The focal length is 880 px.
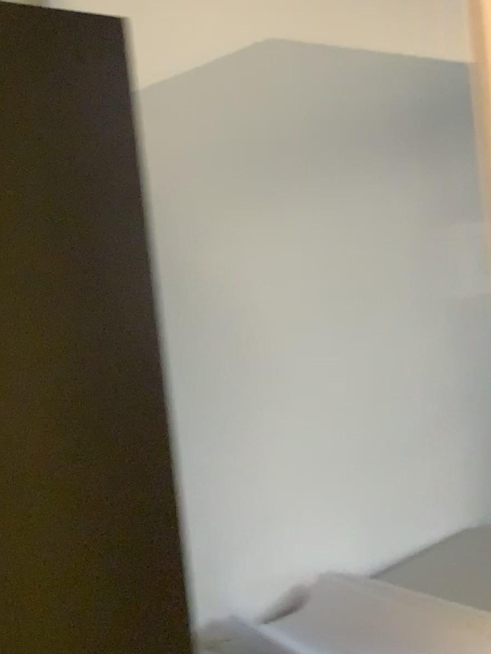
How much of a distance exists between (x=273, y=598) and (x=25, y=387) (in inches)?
47.6

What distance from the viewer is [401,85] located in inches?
94.0

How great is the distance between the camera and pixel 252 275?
2.02 m

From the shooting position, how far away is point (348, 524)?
2.21 metres

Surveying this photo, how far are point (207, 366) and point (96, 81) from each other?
3.13 feet

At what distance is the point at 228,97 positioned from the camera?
1.99 meters

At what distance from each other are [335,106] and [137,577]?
147 centimetres

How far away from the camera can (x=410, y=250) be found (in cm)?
242

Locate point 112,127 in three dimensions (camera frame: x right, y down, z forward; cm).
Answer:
(-16, -25, 107)

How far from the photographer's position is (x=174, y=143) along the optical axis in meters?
1.88

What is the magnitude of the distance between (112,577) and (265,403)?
100cm

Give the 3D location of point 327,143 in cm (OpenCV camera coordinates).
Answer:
(21, -46, 220)

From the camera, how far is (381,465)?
7.56 feet

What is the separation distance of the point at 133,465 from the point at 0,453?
0.57ft

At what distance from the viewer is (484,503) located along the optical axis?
7.95ft

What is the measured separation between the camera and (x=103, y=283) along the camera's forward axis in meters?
1.07

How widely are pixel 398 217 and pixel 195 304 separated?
754mm

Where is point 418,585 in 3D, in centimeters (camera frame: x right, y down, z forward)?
(41, 62, 214)
